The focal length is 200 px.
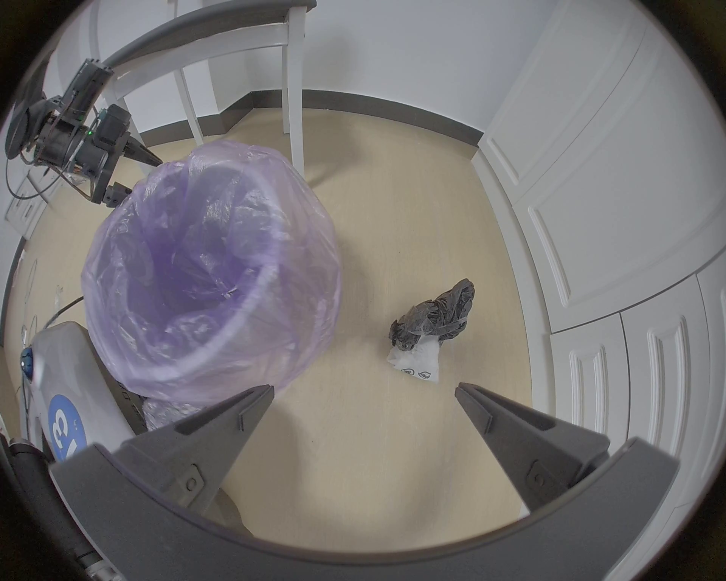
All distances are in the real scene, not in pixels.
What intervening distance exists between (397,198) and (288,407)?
0.572 metres

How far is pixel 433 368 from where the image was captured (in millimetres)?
318

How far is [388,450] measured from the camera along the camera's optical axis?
0.978 feet

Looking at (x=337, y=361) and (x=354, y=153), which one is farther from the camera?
(x=354, y=153)

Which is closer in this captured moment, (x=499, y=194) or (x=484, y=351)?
(x=484, y=351)

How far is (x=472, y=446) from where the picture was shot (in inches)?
12.47

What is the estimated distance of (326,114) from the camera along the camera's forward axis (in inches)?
27.22

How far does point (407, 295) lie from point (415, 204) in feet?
0.948

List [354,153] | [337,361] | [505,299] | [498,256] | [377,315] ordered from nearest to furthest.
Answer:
[337,361] → [377,315] → [505,299] → [498,256] → [354,153]

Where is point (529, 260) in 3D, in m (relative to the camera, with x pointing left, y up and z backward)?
(-0.469, 0.087, -0.446)

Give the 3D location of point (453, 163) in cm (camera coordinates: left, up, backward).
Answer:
(-37.6, 53.2, -68.6)

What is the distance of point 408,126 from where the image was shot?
0.763 metres

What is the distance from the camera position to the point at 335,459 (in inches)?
10.98

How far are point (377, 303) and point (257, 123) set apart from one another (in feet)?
2.950

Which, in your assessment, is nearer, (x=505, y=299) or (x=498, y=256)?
(x=505, y=299)

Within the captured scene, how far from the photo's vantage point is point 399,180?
0.566 metres

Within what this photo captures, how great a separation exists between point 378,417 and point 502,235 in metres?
0.655

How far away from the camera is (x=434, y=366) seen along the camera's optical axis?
0.317 metres

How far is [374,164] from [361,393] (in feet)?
2.142

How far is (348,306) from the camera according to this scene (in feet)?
1.277

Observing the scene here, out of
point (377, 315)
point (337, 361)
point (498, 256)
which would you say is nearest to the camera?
point (337, 361)

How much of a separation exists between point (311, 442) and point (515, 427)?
0.351 m

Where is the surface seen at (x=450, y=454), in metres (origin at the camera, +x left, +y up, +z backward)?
(-0.177, -0.331, -0.306)
